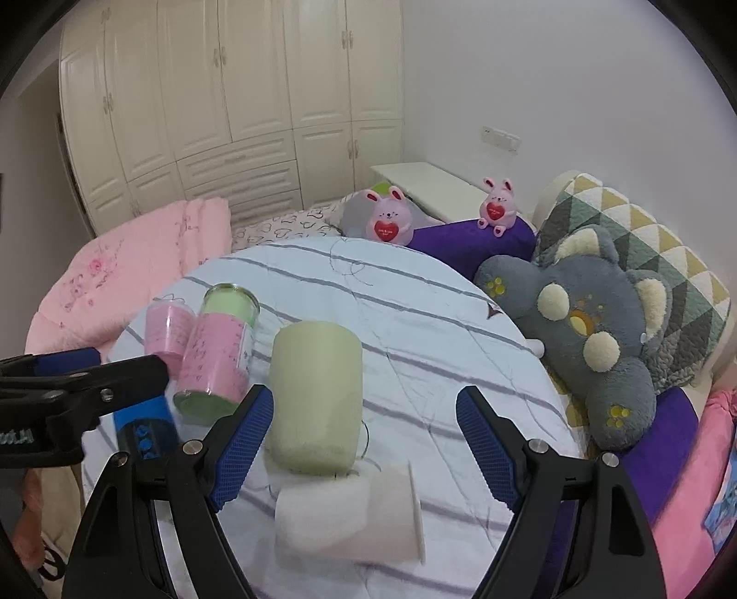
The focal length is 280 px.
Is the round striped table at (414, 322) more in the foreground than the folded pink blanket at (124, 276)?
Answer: yes
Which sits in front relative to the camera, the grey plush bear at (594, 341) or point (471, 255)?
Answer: the grey plush bear at (594, 341)
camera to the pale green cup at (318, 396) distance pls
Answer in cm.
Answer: 18 cm
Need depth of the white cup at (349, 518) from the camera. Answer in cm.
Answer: 13 cm
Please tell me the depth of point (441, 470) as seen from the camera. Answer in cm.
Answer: 19 cm
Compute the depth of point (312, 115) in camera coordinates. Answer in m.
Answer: 1.47 m
